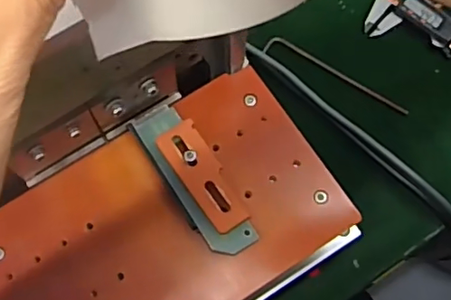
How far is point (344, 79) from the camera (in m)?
0.502
